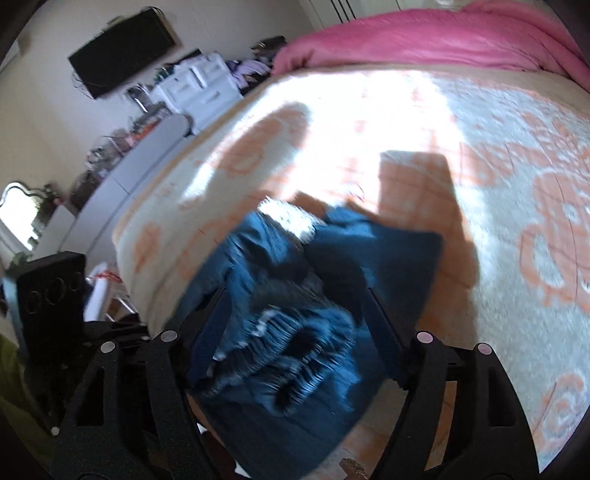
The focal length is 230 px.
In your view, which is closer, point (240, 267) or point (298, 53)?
point (240, 267)

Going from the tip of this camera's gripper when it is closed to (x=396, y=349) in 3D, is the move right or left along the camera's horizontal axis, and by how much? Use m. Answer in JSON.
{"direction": "right", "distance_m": 0.036}

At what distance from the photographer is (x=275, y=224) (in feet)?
0.695

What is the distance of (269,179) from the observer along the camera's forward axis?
0.327 metres

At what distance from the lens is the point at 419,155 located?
236mm

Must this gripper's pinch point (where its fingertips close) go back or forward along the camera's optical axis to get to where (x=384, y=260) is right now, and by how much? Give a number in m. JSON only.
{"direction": "forward", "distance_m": 0.031}

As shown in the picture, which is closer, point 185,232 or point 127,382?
point 127,382

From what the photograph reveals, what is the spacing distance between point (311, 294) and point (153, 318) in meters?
0.257

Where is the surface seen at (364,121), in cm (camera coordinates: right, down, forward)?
(11.3, -18.7, 32.7)

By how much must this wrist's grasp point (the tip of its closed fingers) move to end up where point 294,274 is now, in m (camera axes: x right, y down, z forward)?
(-0.002, -0.008, 0.037)

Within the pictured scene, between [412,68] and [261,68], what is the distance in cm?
148.6

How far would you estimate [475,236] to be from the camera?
152mm

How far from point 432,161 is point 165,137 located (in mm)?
1462

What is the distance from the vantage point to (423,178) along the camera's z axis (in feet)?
0.702

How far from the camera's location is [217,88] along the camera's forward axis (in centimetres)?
134.5

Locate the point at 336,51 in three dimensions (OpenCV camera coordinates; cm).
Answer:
(14.1, -63.6, 58.5)

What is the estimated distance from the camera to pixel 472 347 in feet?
0.351

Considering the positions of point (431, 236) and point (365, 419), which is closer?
point (365, 419)

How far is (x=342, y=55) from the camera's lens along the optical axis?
0.581 meters

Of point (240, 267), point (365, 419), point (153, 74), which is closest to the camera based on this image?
point (365, 419)

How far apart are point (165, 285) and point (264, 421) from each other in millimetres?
239

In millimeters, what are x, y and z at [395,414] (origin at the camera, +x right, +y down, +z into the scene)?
(67, 118, 105)

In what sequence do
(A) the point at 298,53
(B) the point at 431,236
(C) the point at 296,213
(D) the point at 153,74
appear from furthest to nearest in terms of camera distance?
1. (D) the point at 153,74
2. (A) the point at 298,53
3. (C) the point at 296,213
4. (B) the point at 431,236

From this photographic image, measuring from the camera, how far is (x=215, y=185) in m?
0.391

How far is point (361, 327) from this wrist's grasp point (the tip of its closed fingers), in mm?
51

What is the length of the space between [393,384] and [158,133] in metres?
1.554

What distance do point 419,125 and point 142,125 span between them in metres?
1.544
